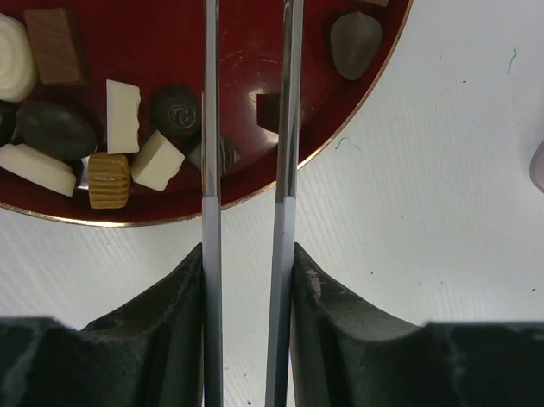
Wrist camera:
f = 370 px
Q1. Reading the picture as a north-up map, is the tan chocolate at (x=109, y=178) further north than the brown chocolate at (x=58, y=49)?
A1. no

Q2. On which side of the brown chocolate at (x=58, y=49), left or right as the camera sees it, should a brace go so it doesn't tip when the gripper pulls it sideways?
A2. right

